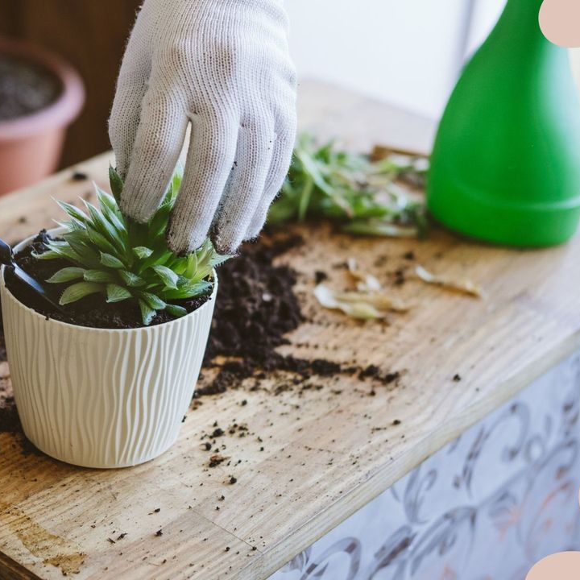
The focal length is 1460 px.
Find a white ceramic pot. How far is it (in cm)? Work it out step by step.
Location: (103, 383)
Edge pixels: (10, 377), (192, 389)
Span in the image = sqrt((192 - 10)**2 + (389 - 377)**2) = 182 px
Actual span ~ 9.7 cm
Distance = focal length * actual span / span in the image = 1460 * 9.7 / 182 = 77.8 cm
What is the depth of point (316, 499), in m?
0.780
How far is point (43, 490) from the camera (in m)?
0.785
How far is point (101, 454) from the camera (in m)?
0.796
